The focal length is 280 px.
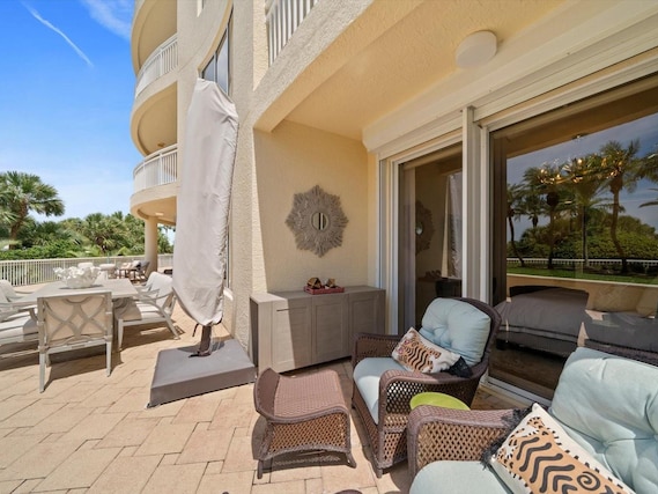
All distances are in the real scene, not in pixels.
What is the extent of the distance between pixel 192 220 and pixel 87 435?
195cm

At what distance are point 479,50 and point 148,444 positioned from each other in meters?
4.03

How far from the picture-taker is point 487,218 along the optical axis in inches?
107

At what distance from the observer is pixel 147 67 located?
341 inches

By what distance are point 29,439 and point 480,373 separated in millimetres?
3467

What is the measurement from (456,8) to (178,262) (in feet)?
10.8

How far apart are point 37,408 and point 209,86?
136 inches

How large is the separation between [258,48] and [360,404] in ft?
13.5

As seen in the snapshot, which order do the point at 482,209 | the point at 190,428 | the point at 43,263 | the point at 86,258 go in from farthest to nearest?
the point at 86,258 > the point at 43,263 > the point at 482,209 > the point at 190,428

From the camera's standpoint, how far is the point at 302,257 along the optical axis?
12.5ft

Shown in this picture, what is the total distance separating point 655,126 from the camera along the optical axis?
1.89 meters

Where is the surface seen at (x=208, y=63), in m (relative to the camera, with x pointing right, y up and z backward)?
(-2.45, 3.74, -5.63)

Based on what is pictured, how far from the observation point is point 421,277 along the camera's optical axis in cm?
384

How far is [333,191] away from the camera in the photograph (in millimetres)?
4023

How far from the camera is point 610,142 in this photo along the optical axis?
224 centimetres

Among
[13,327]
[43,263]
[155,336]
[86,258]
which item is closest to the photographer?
[13,327]

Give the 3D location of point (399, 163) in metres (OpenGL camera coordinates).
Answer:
(1.01, 1.19, -3.93)

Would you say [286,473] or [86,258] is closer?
[286,473]

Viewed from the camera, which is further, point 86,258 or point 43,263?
point 86,258

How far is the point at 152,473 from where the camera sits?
1824 millimetres

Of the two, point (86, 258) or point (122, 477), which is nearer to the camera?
point (122, 477)

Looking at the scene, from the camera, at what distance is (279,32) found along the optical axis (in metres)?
3.24

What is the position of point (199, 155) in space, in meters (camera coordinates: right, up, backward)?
(-1.32, 0.93, -2.83)
